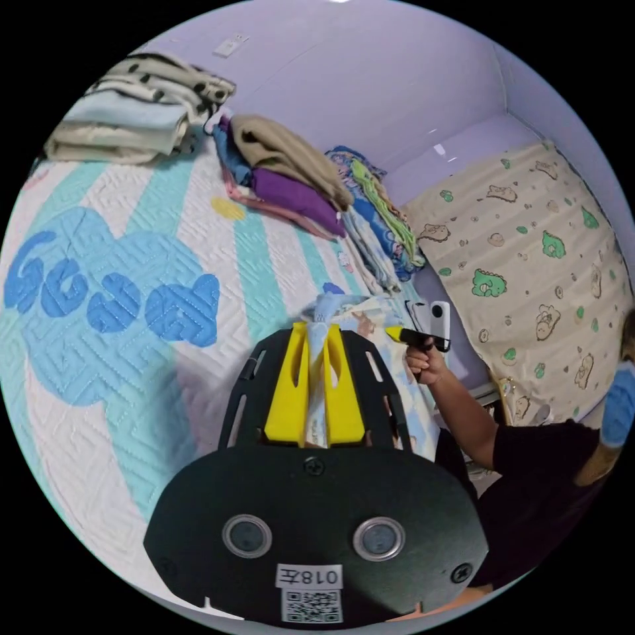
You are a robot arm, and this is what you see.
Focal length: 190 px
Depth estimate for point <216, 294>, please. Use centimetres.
About 14.2 cm

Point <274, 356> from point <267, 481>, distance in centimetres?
About 6.1 cm

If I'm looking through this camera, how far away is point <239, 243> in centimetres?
About 18.9 cm

